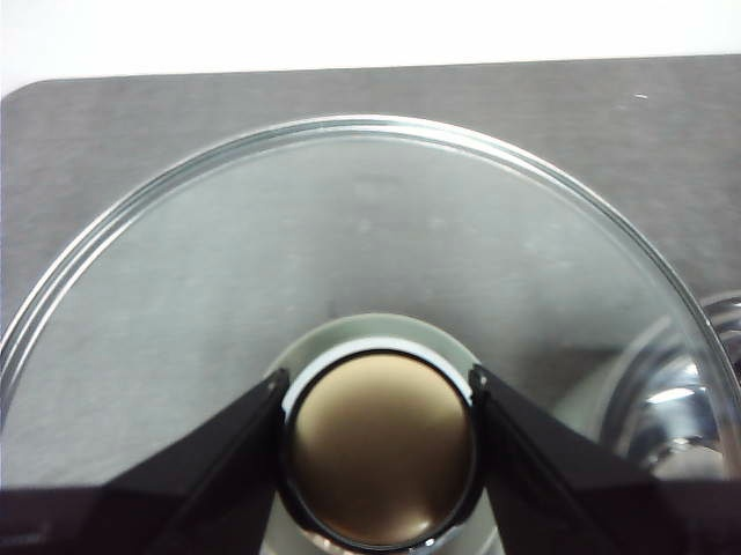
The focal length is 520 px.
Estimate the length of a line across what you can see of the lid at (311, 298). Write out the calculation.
Physical size ≈ 20.5 cm
Edges: (24, 303), (686, 293)
Apparent size = sqrt((686 - 24)^2 + (303 - 293)^2) = 662 px
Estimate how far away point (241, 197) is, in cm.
48.6
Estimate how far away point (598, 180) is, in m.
0.483
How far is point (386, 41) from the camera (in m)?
0.546
